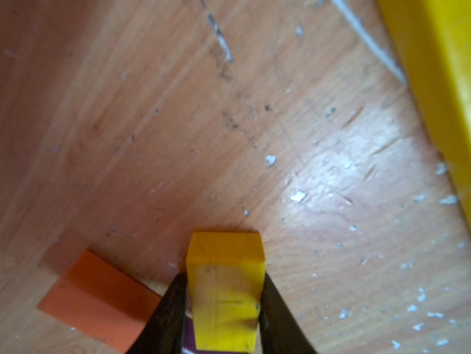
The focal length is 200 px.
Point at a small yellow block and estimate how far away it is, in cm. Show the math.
Location: (226, 264)
Opposite edges: (189, 291), (261, 292)
Size in pixels = √((261 − 189)² + (292 − 291)²) = 72 px
True size ≈ 2.8 cm
Distance = focal length × true size / size in pixels = 200 × 2.8 / 72 = 7.8 cm
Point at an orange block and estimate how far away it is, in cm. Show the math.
Location: (96, 299)
Opposite edges: (81, 331), (119, 270)
Size in pixels = √((119 − 81)² + (331 − 270)²) = 72 px
True size ≈ 3.2 cm
Distance = focal length × true size / size in pixels = 200 × 3.2 / 72 = 8.9 cm
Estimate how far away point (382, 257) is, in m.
0.084
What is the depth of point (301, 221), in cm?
7.8
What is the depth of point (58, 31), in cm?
5.5
